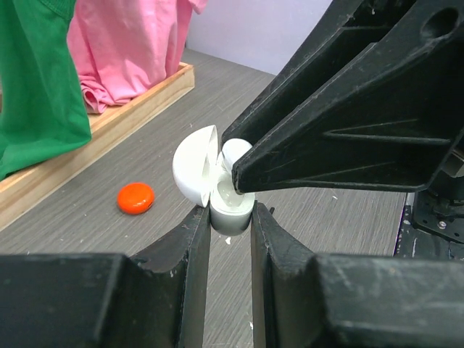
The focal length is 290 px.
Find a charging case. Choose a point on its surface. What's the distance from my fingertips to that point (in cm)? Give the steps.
Where the fingertips would meet: pixel (227, 208), depth ~ 14.9 cm
Charging case: pixel (201, 175), depth ~ 12.3 cm
Ahead = object depth - fingertip depth = 12.3 - 14.9 = -2.6 cm
Right of the fingertips ~ -1.1 cm
Down from the fingertips ~ -1.7 cm
Total distance = sqrt(ahead**2 + right**2 + down**2) = sqrt((-2.6)**2 + (-1.1)**2 + (-1.7)**2) = 3.3 cm
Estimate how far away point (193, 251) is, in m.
0.09
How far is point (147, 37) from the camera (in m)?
0.52
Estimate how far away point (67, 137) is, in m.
0.37
